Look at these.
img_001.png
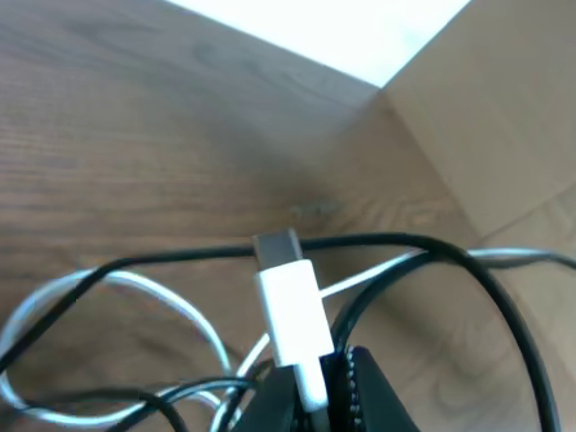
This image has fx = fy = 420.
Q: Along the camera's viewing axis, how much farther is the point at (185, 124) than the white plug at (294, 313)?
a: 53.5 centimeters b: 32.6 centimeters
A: b: 32.6 centimeters
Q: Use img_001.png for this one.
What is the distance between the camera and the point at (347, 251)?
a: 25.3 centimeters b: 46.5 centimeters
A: b: 46.5 centimeters
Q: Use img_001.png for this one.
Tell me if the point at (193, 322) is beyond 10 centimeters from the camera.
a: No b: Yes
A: b: Yes
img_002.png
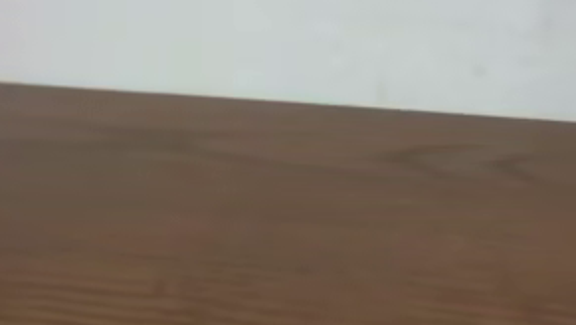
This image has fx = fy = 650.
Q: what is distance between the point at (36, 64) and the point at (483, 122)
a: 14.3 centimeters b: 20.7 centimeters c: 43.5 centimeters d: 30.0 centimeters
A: c: 43.5 centimeters
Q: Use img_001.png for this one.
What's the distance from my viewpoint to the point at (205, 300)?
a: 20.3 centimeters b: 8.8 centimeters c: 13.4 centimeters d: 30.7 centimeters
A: d: 30.7 centimeters
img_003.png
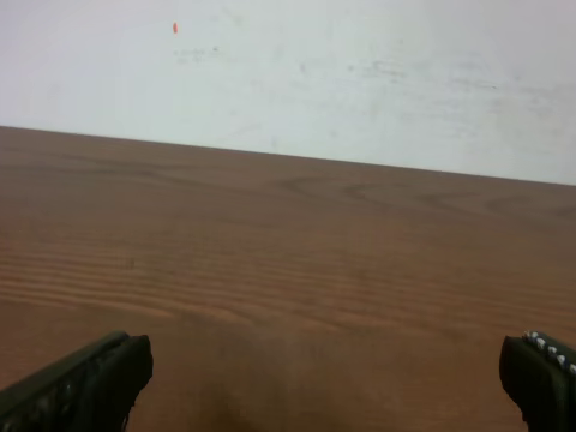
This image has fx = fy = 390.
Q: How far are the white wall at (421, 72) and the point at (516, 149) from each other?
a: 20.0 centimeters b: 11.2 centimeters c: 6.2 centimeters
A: a: 20.0 centimeters
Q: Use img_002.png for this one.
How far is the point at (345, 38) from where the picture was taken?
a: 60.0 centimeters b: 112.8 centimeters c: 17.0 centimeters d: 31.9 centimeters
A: a: 60.0 centimeters
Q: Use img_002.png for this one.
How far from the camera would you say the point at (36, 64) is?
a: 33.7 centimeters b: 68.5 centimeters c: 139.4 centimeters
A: b: 68.5 centimeters
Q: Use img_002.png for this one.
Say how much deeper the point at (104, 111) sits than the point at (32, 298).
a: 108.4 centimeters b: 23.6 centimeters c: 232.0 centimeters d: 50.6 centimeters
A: b: 23.6 centimeters
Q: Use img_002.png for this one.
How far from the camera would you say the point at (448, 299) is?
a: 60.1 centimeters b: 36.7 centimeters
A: b: 36.7 centimeters
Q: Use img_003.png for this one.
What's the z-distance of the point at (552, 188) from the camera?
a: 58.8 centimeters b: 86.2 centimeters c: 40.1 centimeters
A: a: 58.8 centimeters
